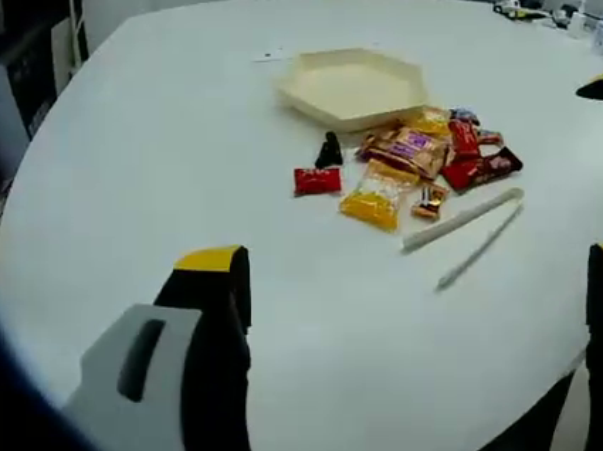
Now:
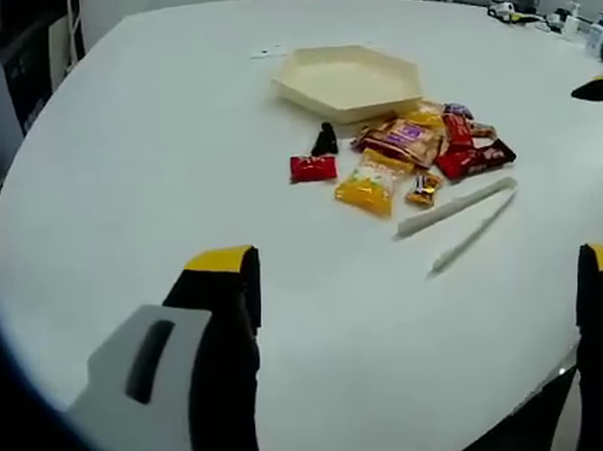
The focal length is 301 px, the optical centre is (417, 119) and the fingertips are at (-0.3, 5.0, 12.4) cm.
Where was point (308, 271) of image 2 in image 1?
[313, 287]
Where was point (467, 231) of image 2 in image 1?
[473, 245]
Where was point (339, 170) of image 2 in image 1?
[344, 183]
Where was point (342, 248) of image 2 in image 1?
[347, 264]
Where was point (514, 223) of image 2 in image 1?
[520, 235]
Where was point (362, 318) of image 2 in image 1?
[367, 334]
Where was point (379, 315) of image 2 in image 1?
[384, 331]
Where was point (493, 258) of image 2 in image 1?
[498, 272]
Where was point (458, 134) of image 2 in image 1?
[465, 142]
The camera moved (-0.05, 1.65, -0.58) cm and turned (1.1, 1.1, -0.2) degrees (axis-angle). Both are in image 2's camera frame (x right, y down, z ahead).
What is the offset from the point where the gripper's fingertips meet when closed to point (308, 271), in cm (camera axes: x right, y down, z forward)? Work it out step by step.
In image 1: (313, 287)
Lens distortion: too large to triangulate
Estimated depth ≈ 18.8 cm
Right of the camera ≈ -7.9 cm
Down from the camera ≈ 11.1 cm
Offset = (right, down, depth) - fingertips = (-7.9, 11.1, 18.8) - (-0.3, 5.0, 12.4) = (-7.6, 6.1, 6.4) cm
Between the fingers? no
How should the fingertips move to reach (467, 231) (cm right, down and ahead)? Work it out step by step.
In image 1: (473, 245)
Lens distortion: too large to triangulate
Estimated depth ≈ 25.1 cm
Right of the camera ≈ 4.5 cm
Down from the camera ≈ 10.0 cm
Offset = (right, down, depth) - fingertips = (4.5, 10.0, 25.1) - (-0.3, 5.0, 12.4) = (4.8, 5.0, 12.7) cm
Between the fingers? no
